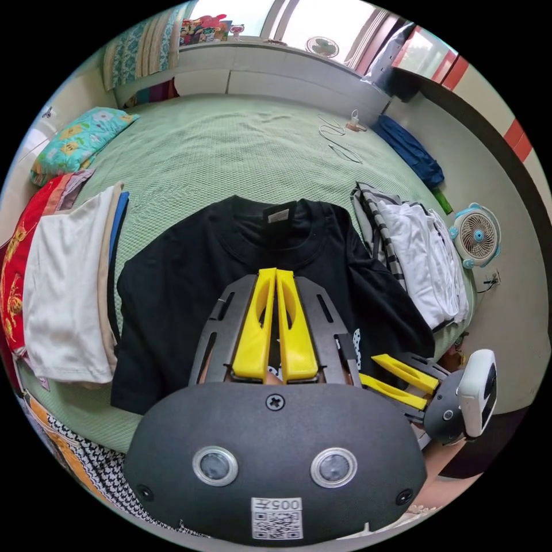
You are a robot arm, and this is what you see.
[request] From where this photo was taken, how far away is point 150,348?
[reply] 7.3 inches
[request] Along the viewing direction, how far away is point 336,237?
[reply] 13.5 inches
[request] Work out how far point 364,237 is from the camera's viewpoint.
[reply] 14.5 inches
[request] Where along the depth axis is point 143,222, counting from the camera?
[reply] 9.8 inches
[request] How far from the camera would you say point 188,248 is?
[reply] 9.7 inches
[request] Where along the depth axis is point 382,345, counting from the camera?
[reply] 10.8 inches
[request] I'd like the distance from the camera to point 282,236.
[reply] 11.9 inches
